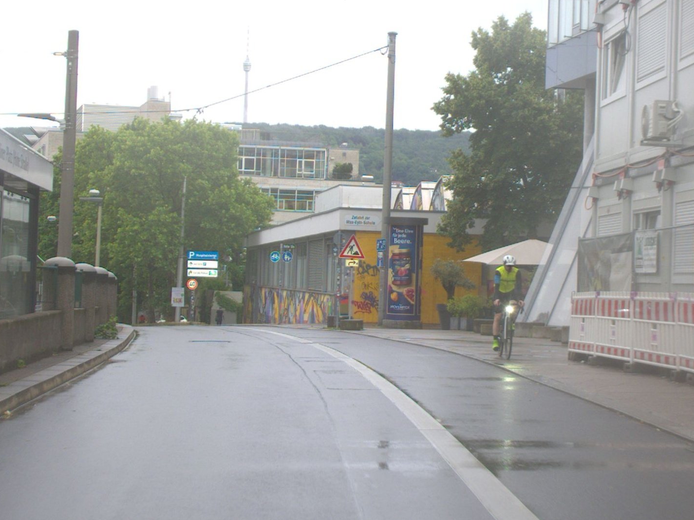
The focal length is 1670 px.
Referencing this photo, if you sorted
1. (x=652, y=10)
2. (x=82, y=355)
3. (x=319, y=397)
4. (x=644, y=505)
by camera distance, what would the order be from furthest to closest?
(x=652, y=10)
(x=82, y=355)
(x=319, y=397)
(x=644, y=505)

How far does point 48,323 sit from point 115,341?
694 centimetres

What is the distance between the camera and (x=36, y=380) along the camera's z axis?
59.1ft

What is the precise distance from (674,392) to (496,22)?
4720cm

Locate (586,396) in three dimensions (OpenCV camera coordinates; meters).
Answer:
(2.66, 1.51, 18.58)

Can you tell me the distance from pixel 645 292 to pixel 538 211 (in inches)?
1502

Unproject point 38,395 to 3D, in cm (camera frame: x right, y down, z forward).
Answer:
(-312, 136, 1684)

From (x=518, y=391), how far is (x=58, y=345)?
723cm

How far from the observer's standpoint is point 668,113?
21610 millimetres

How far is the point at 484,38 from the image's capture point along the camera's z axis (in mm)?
64795

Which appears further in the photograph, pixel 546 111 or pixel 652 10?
pixel 546 111

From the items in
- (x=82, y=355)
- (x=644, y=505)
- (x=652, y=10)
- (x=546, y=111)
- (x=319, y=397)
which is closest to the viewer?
(x=644, y=505)

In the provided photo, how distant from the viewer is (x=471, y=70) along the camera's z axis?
6140 centimetres

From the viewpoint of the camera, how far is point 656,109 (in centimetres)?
2442

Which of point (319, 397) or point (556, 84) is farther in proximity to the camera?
point (556, 84)

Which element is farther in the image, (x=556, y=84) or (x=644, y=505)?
(x=556, y=84)

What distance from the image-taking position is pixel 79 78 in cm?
3053

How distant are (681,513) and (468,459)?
2552 mm

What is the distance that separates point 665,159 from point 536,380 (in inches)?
168

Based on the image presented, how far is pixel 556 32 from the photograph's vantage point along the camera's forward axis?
6224 cm

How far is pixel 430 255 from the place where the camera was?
6220 centimetres

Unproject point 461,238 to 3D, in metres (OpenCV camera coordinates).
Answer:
(4.30, -0.82, 62.59)

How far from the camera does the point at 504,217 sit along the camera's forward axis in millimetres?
62239
